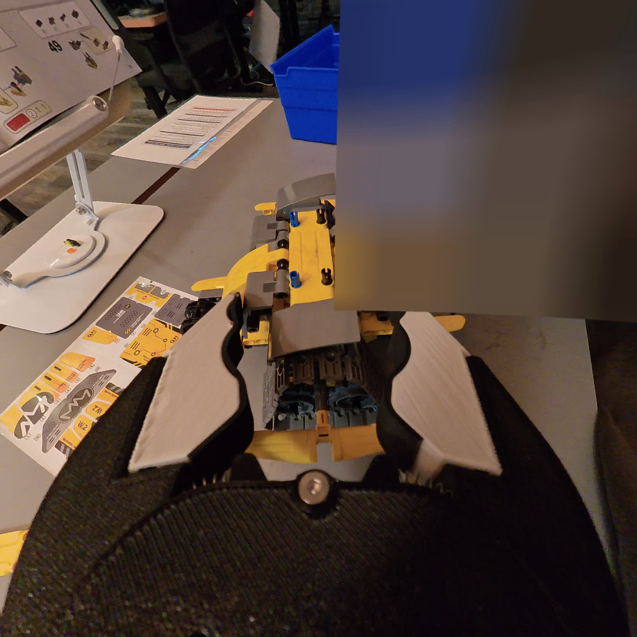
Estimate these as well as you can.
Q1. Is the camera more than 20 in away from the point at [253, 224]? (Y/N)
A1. N

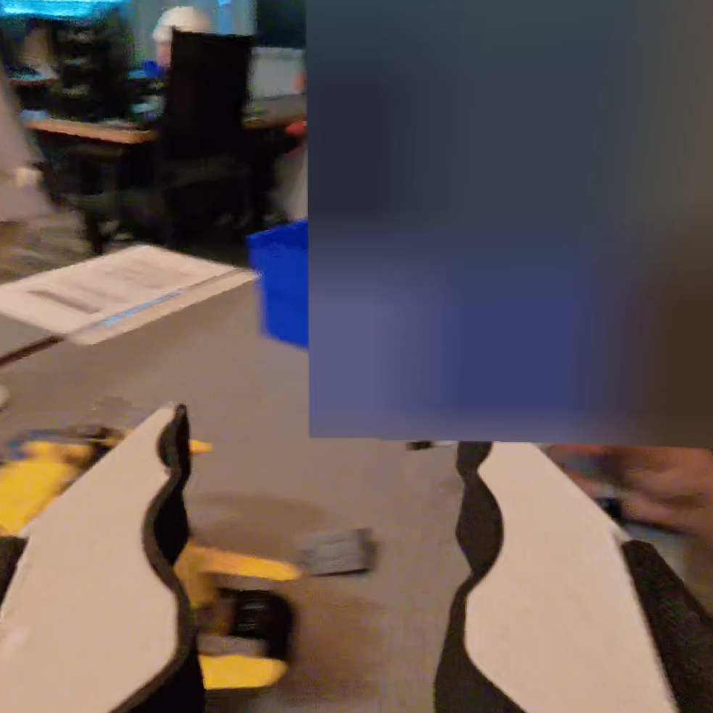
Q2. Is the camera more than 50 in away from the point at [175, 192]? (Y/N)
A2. Y

